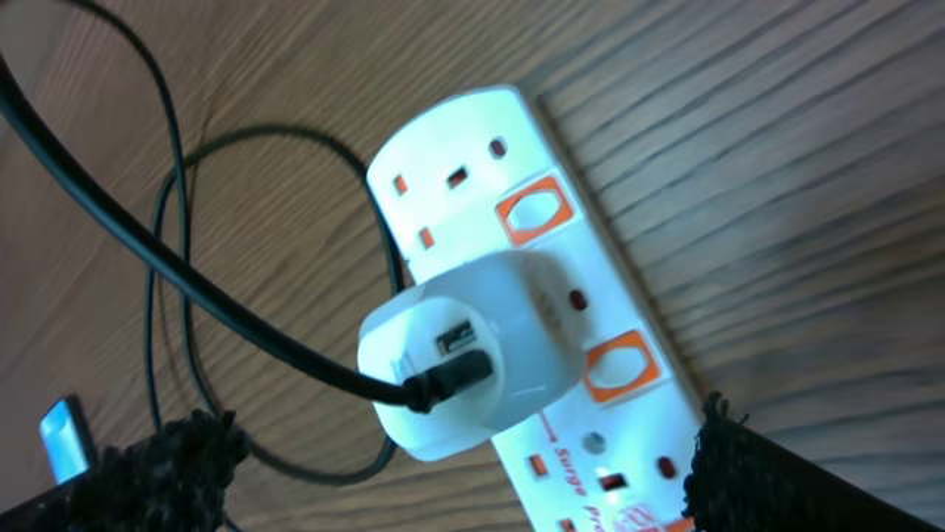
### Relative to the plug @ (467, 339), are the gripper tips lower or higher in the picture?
Lower

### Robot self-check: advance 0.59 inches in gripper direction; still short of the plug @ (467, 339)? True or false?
True

